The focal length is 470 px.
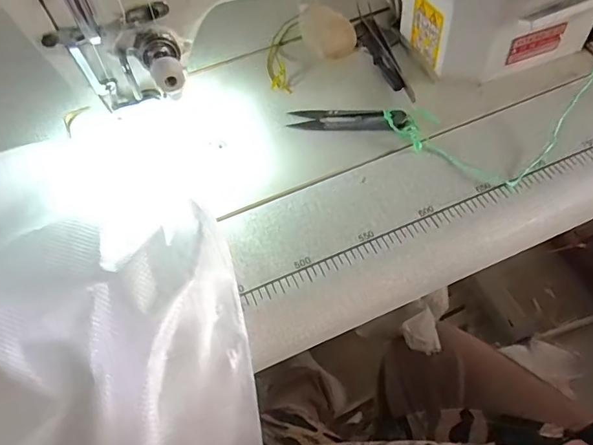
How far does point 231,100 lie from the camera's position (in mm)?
429

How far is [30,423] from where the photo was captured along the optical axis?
275 millimetres

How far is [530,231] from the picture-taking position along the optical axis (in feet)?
1.113

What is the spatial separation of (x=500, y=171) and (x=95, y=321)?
0.300 meters

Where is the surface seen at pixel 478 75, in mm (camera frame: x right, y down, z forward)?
(158, -128, 400)

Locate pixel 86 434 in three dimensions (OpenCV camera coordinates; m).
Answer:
(-0.119, 0.120, 0.270)

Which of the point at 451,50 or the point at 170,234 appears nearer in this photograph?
the point at 170,234

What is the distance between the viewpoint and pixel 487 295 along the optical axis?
35.86 inches

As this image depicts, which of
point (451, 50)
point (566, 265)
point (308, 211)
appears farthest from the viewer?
point (566, 265)

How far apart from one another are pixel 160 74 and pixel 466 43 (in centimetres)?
25.3

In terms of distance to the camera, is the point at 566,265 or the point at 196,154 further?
the point at 566,265

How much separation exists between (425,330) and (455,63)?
0.885 ft

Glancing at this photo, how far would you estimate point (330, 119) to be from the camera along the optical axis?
39.9 cm

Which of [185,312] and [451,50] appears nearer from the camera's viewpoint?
[185,312]

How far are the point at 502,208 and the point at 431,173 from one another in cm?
5.9

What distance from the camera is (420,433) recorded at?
49.5 centimetres

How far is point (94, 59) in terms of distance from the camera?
283 mm

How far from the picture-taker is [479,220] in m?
0.336

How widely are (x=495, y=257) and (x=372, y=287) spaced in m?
0.096

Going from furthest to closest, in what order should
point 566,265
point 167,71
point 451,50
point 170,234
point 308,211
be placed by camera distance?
point 566,265, point 451,50, point 308,211, point 170,234, point 167,71

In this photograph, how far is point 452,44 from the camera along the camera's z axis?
38.2 centimetres

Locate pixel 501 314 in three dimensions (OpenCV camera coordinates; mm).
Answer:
(396, 178, 887)

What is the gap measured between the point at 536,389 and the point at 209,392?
36.4 centimetres
